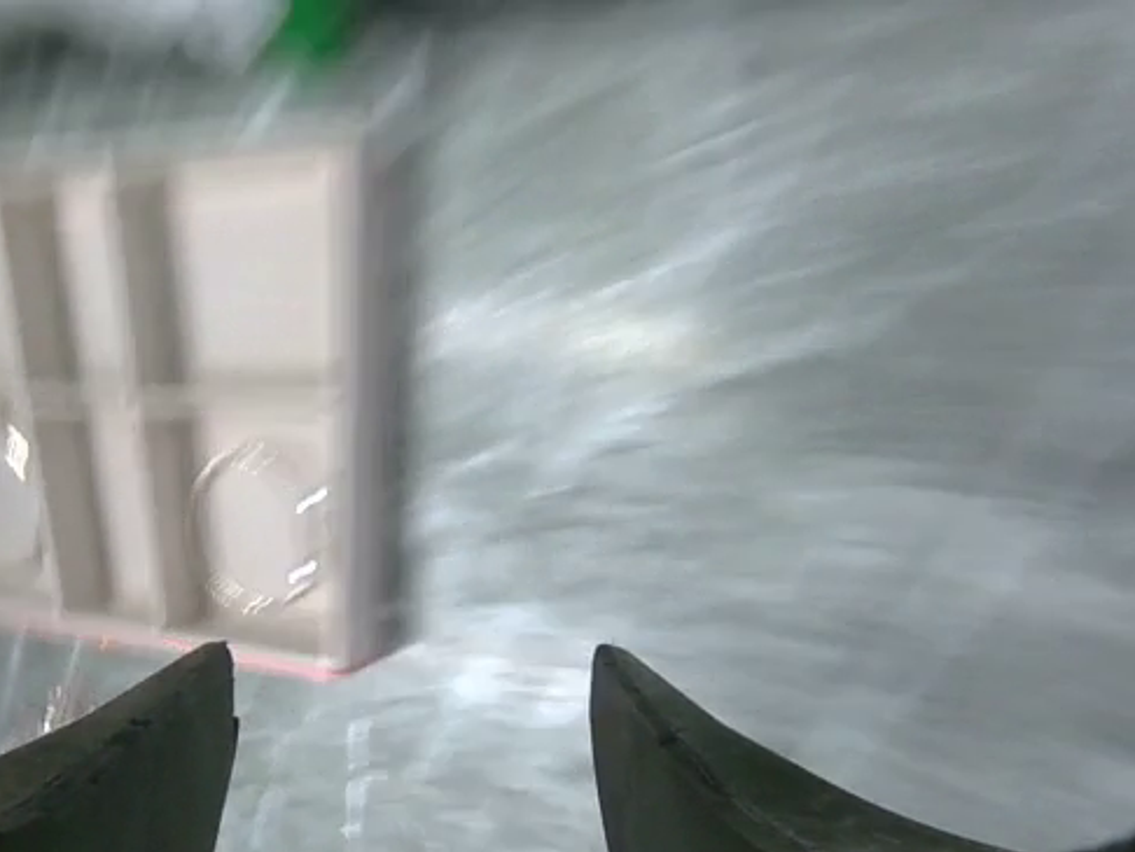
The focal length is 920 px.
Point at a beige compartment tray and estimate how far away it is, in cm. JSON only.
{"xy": [131, 397], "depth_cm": 34.6}
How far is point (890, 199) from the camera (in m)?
0.24
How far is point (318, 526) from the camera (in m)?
0.32
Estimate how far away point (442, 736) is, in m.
0.31
